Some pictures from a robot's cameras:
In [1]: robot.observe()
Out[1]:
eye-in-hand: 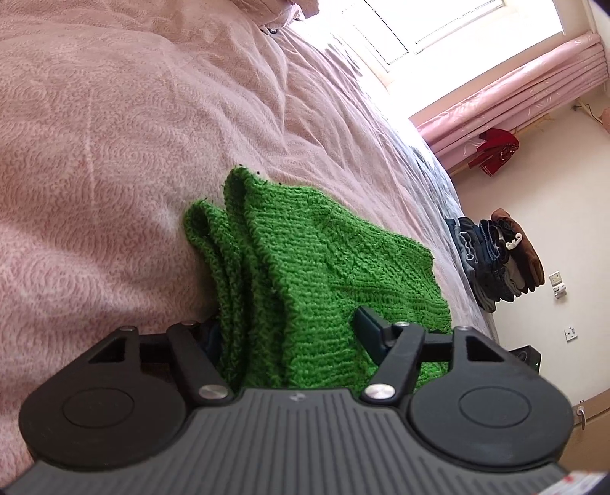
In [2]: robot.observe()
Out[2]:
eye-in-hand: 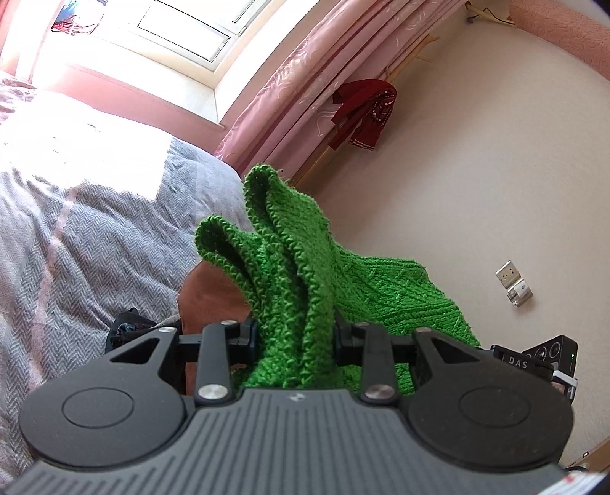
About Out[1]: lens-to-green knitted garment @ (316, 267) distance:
5.2 inches.
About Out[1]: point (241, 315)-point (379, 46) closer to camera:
Point (241, 315).
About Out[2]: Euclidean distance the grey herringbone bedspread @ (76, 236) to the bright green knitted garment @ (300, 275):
20.4 inches.
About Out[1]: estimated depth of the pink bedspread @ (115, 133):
4.5 inches.
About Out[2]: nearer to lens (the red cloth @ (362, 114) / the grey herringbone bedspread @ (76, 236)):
The grey herringbone bedspread.
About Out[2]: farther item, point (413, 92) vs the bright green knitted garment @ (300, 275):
Point (413, 92).
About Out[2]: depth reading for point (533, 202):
34.1 inches.
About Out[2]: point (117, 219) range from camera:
20.8 inches.
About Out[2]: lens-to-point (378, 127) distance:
58.5 inches.
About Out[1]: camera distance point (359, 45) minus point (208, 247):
77.6 inches.
